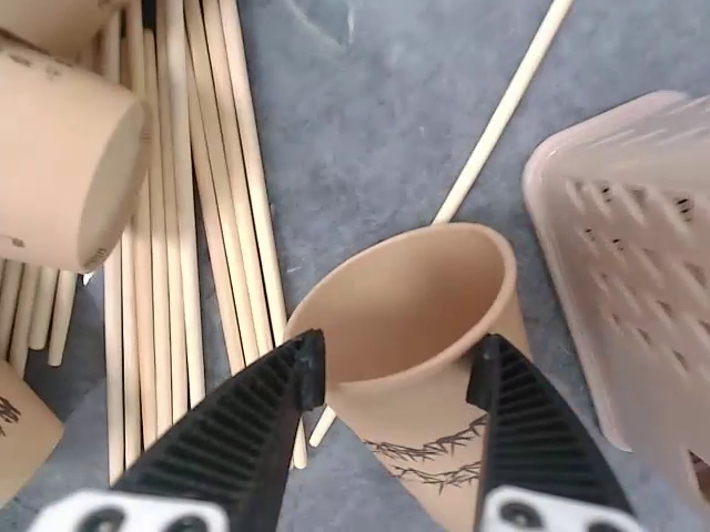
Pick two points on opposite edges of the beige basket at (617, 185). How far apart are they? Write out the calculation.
Real span ≈ 14.2 cm
Edge pixels: (616, 108), (616, 446)
Apparent span = 446 - 108 = 338 px
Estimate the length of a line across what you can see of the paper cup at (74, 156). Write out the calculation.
Real span ≈ 5.2 cm
Edge pixels: (74, 67), (74, 270)
Apparent span = 270 - 67 = 203 px
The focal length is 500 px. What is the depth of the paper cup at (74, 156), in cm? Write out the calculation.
Distance from the camera = focal length · real span / apparent span = 500 · 5.2 / 203 = 12.8 cm
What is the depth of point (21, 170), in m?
0.114
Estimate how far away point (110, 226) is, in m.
0.146
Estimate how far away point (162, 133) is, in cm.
17.3
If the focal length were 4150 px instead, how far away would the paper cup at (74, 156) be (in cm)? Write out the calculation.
Distance from the camera = focal length · real span / apparent span = 4150 · 5.2 / 203 = 106.3 cm
